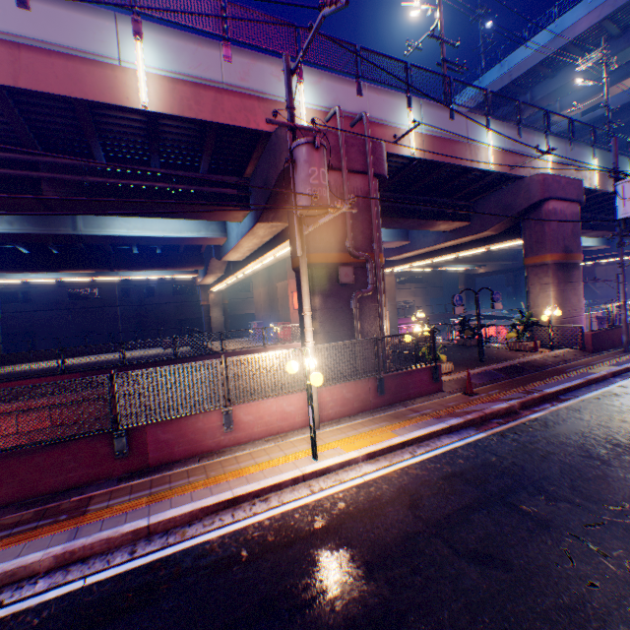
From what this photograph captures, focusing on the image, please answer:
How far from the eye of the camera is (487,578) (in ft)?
12.8

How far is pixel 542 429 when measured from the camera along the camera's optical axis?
311 inches

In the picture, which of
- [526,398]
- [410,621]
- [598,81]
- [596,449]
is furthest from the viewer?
[598,81]

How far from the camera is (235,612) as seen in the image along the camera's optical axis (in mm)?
3711

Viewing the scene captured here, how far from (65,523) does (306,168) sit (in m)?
8.21

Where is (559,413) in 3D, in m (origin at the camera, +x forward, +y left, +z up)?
(8.79, -6.83, -2.76)

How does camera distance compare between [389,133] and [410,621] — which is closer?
[410,621]

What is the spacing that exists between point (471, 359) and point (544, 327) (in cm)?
546

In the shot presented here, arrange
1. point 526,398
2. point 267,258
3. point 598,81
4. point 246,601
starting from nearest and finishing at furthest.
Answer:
point 246,601 → point 526,398 → point 267,258 → point 598,81

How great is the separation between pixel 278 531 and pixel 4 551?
13.5 feet

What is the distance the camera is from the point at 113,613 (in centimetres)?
383

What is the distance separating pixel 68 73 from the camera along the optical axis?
8266 millimetres

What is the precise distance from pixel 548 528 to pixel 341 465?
355 centimetres

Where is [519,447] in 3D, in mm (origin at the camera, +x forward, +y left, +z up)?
(7090, -4597, -2980)

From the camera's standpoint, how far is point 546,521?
15.6 ft

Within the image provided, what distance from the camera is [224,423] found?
25.1 feet

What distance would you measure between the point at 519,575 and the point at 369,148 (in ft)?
38.3

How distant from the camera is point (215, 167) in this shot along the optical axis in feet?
43.1

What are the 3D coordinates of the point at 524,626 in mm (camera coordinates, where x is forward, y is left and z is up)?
(3299, -2191, -3263)

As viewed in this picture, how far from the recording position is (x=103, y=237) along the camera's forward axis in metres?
16.5

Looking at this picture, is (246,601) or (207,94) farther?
(207,94)

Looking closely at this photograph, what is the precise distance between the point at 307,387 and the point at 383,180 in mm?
8831
